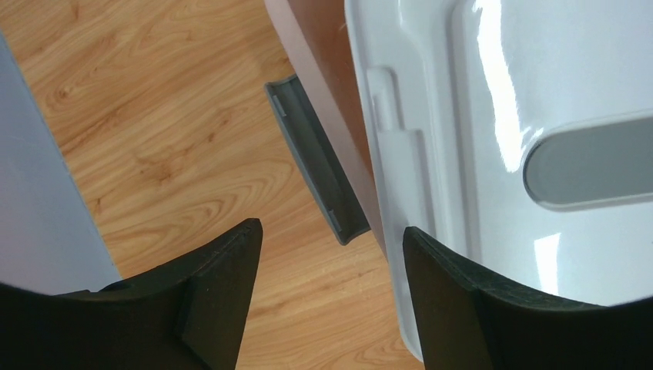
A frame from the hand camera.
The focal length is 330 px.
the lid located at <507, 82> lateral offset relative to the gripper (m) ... right 0.08
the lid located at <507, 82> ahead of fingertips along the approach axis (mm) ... 46
